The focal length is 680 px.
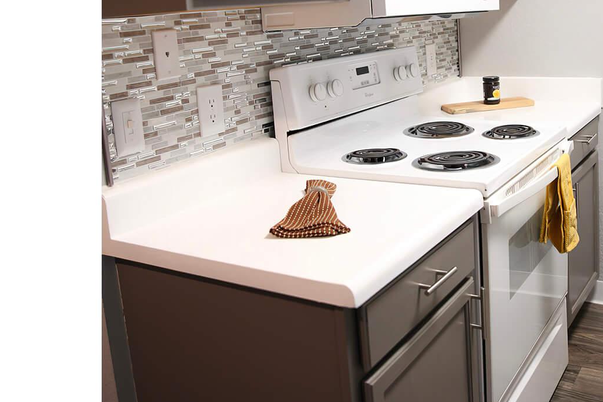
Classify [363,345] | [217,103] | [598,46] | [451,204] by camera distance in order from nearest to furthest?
[363,345] < [451,204] < [217,103] < [598,46]

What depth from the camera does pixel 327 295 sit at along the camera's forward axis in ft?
3.97

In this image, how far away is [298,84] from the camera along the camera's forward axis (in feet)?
6.37

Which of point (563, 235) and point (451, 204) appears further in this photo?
point (563, 235)

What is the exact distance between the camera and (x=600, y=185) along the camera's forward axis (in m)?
2.71

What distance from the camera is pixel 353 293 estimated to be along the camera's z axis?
119cm

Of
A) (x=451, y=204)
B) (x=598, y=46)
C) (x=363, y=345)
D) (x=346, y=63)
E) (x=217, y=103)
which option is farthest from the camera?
(x=598, y=46)

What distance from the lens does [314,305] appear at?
1255mm

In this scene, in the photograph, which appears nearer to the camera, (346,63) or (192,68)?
(192,68)

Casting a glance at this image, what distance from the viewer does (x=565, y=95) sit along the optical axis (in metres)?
2.71

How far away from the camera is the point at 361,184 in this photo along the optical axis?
173cm

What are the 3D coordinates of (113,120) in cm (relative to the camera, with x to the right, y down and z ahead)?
(-40, -18, 154)

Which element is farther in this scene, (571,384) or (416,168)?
(571,384)

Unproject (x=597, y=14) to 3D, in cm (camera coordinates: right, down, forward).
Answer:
(119, -74, 255)

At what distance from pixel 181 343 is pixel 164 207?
31 centimetres

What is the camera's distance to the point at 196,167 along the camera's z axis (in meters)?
1.69

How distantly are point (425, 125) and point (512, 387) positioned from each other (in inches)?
35.0

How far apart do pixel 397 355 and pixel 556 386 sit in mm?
1188

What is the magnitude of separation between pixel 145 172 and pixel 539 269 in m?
1.17

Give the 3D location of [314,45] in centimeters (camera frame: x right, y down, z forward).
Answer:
(4, -49, 211)

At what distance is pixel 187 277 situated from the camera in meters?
1.43

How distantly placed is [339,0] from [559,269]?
1212 millimetres

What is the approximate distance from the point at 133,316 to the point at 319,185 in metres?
0.49
